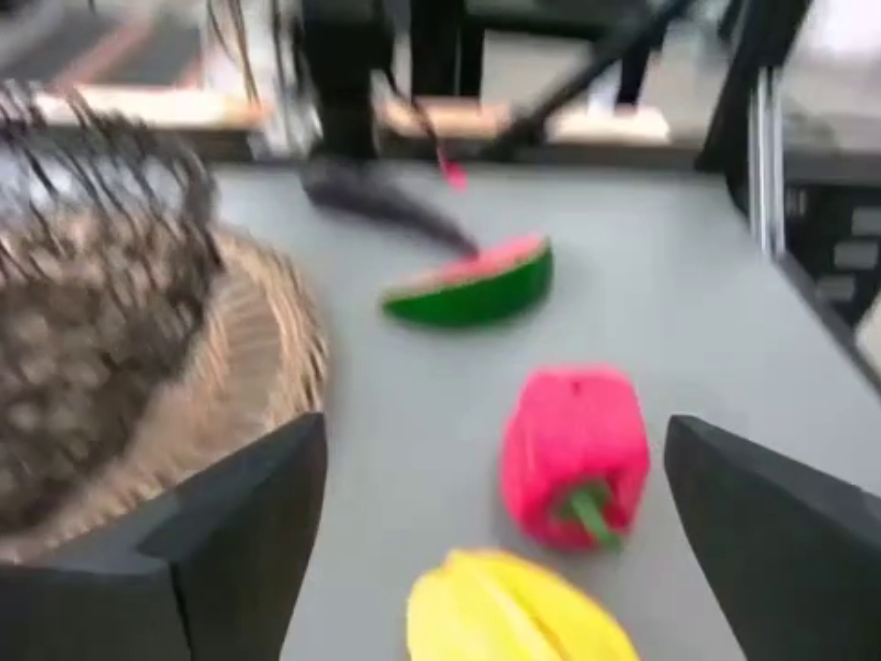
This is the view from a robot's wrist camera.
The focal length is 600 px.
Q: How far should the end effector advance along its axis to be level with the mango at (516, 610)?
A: 0.068 m.
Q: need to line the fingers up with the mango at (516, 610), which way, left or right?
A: Right.
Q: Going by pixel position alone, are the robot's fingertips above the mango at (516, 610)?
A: Yes.
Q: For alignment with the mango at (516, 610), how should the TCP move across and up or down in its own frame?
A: Right 0.015 m, down 0.108 m.
